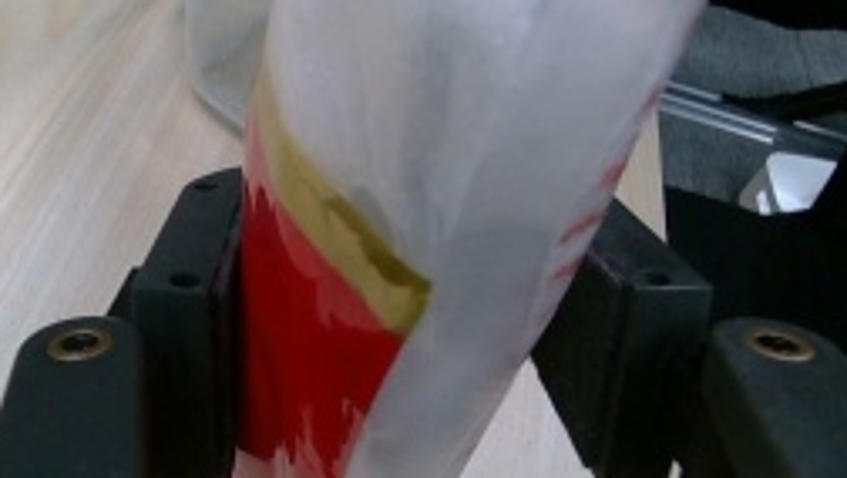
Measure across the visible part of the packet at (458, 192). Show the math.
Actual size ≈ 3.8 cm
Endpoints: (258, 95), (581, 252)
Size in the image = sqrt((581 - 258)^2 + (252 - 95)^2) = 359 px
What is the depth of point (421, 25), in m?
0.067
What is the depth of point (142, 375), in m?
0.071
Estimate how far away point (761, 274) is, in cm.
35.6
